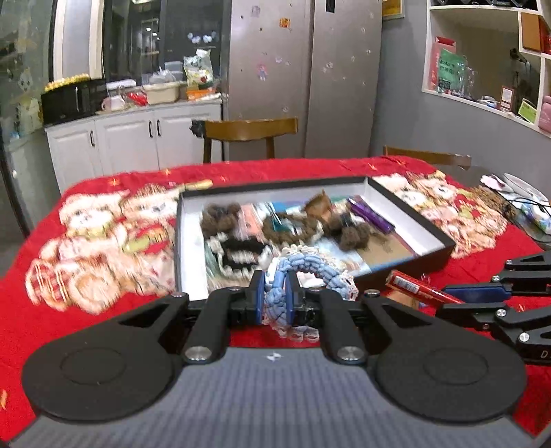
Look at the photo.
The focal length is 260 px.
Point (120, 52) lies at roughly 154.1cm from the camera.
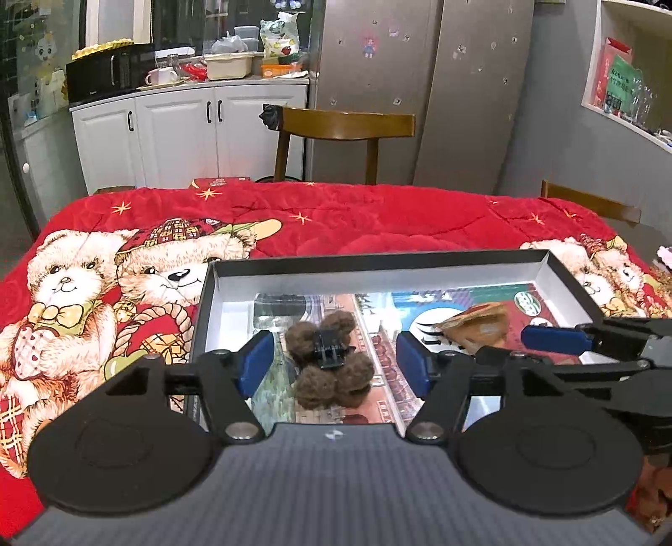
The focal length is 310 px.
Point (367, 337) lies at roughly 21.5cm from the camera.
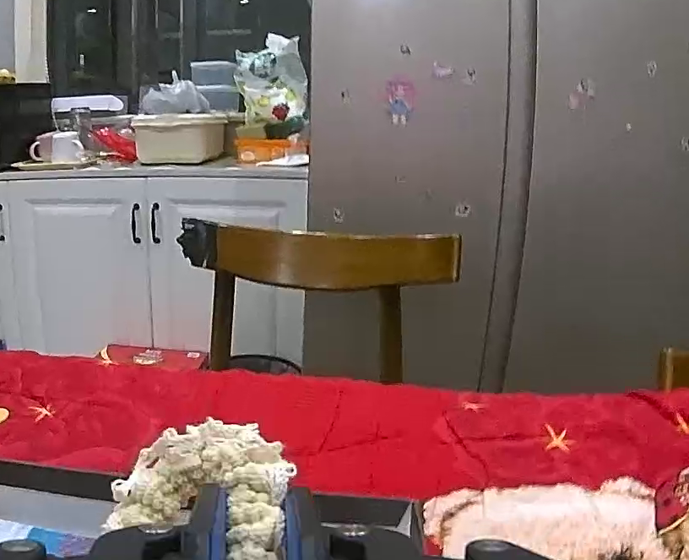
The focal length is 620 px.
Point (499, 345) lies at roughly 134.6cm from the camera.
